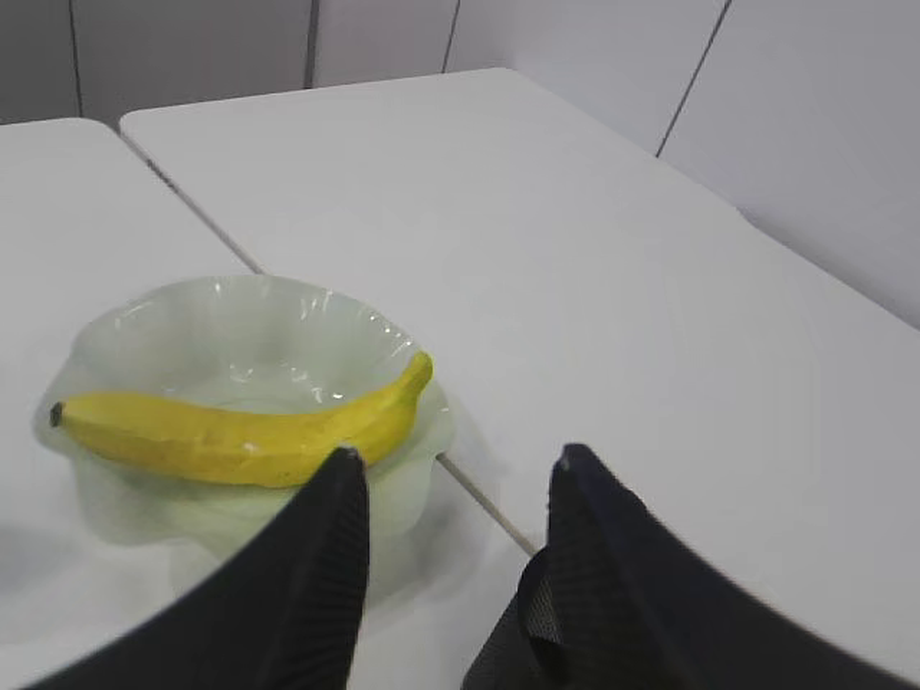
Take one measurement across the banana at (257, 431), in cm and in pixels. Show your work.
Real size ≈ 16.9 cm
Endpoints: (95, 452), (416, 412)
Size in pixels = sqrt((416 - 95)^2 + (452 - 412)^2) = 323 px
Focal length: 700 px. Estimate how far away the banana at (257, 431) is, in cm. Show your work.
Depth = focal length * real size / size in pixels = 700 * 16.9 / 323 = 36.6 cm
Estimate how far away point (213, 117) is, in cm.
75.1
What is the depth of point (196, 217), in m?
0.61
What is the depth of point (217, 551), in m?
0.38
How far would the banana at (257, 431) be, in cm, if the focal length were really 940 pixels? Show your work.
Depth = focal length * real size / size in pixels = 940 * 16.9 / 323 = 49.2 cm
